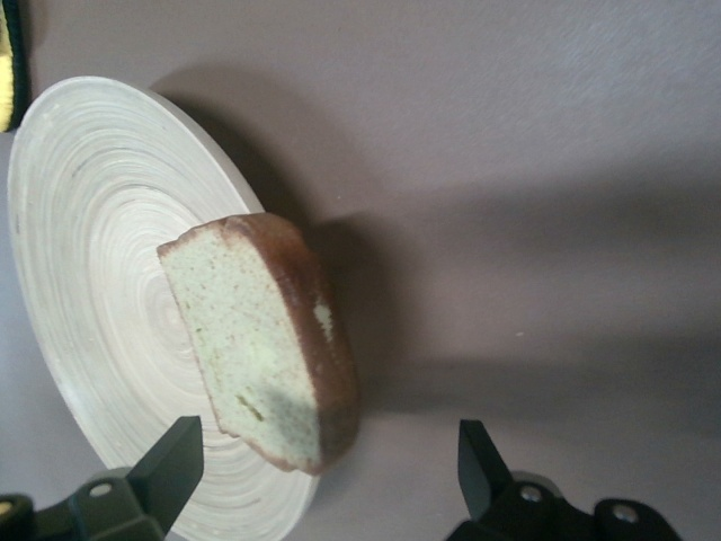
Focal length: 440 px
how far apart the spot at [55, 133] and the spot at [695, 337]
[a] 52 centimeters
[b] 79 centimeters
[c] 34 centimeters
Answer:
c
how far apart the spot at [0, 233] and the spot at [62, 126]
[a] 72 centimeters
[b] 113 centimeters
[c] 46 centimeters
[d] 30 centimeters
Answer:
d
how far apart the spot at [671, 370] and the spot at [666, 502]
[a] 6 centimeters
[b] 3 centimeters
[c] 11 centimeters
Answer:
a
If I'm looking through this camera, how far away is the spot at [62, 126]?
[a] 48 centimeters
[b] 87 centimeters
[c] 26 centimeters
Answer:
c
Say whether the spot at [671, 370] is located less than 37 centimeters from the camera that shot this.
[a] Yes
[b] No
Answer:
a
